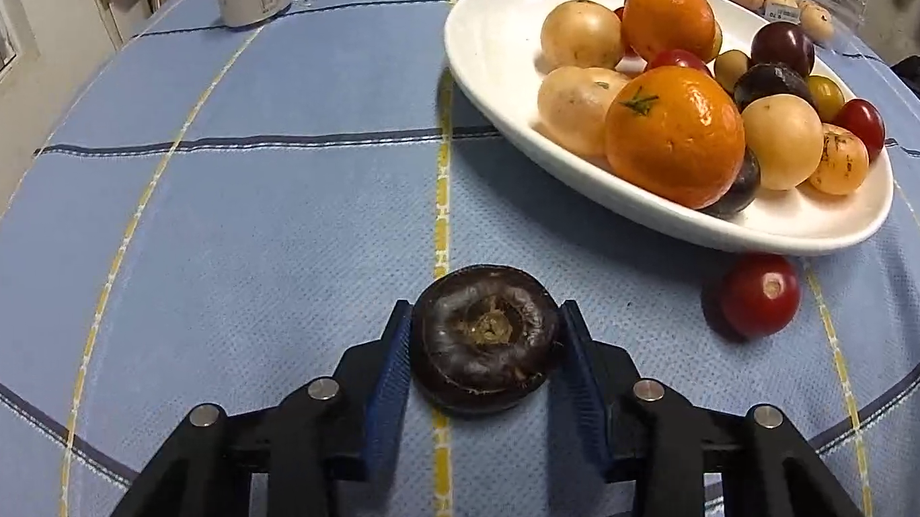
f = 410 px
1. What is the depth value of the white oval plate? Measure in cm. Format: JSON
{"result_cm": 21.6}
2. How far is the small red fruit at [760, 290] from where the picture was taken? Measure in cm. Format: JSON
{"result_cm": 11.0}
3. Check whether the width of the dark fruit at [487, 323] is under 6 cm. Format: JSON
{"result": true}
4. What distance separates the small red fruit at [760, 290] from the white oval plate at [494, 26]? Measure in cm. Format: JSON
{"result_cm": 18.6}
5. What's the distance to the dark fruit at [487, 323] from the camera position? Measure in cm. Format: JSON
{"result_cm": 10.7}
